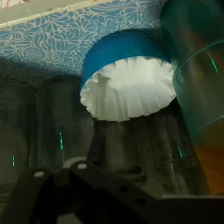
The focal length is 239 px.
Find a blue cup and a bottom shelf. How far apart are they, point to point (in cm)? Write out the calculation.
Blue cup: pixel (122, 49), depth ≈ 24.1 cm
Bottom shelf: pixel (20, 42), depth ≈ 24.6 cm
Offset in the image plane ≈ 10.5 cm
Depth offset = 24.6 - 24.1 = 0.5 cm
Total distance = sqrt(offset in the image plane^2 + depth offset^2) = sqrt(10.5^2 + 0.5^2) = 10.5 cm
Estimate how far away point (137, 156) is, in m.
0.341
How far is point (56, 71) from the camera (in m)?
0.299
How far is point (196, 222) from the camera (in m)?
0.077
